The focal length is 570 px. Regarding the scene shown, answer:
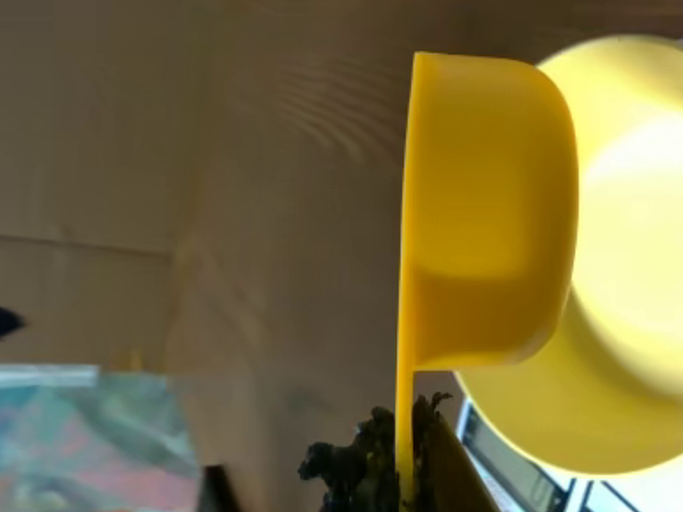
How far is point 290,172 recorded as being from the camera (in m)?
0.578

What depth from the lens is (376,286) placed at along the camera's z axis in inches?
16.00

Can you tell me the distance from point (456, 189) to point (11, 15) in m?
0.854

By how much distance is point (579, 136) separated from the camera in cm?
19.0

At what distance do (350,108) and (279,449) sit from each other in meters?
0.309

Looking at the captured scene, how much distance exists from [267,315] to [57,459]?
64.3 centimetres

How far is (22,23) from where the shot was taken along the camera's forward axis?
2.534ft

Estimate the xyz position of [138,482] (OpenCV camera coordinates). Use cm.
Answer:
(-37.1, 41.8, 108.1)

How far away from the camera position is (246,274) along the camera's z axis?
2.184 ft

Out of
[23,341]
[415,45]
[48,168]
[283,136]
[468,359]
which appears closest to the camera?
[468,359]

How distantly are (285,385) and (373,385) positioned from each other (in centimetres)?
15.6

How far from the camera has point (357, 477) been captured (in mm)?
77

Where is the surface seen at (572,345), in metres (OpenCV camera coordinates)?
(0.081, 0.031, 0.196)

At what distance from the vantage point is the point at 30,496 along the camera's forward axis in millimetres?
1002

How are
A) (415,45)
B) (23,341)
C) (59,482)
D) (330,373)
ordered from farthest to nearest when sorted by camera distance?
(59,482) → (23,341) → (330,373) → (415,45)

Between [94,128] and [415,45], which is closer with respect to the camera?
[415,45]

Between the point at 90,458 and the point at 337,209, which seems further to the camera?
the point at 90,458

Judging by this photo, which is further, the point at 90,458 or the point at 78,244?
the point at 90,458

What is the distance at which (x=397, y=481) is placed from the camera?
75 mm

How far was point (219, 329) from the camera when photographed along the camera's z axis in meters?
0.735

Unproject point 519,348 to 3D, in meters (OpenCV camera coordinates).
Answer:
(0.032, 0.017, 0.102)

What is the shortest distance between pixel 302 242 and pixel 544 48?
0.296m

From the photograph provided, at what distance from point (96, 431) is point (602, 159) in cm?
102.2
